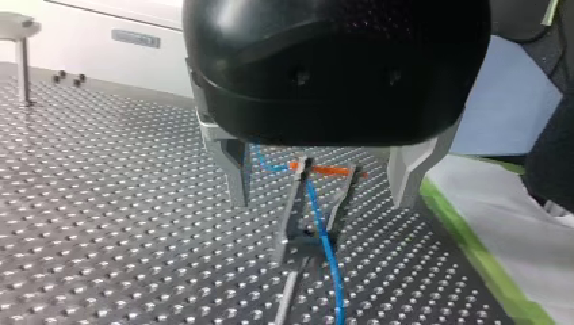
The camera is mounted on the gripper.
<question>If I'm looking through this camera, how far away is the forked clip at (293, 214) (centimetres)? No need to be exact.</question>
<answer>Maybe 20 cm.</answer>
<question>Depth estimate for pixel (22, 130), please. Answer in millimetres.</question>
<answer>I'd say 480 mm.</answer>
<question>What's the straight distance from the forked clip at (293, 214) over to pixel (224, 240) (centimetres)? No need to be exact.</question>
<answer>Around 20 cm.</answer>
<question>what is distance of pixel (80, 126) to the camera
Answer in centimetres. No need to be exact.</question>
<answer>The depth is 53 cm.</answer>
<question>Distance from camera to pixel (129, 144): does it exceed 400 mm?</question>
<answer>Yes.</answer>
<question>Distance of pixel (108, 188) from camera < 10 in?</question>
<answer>No.</answer>
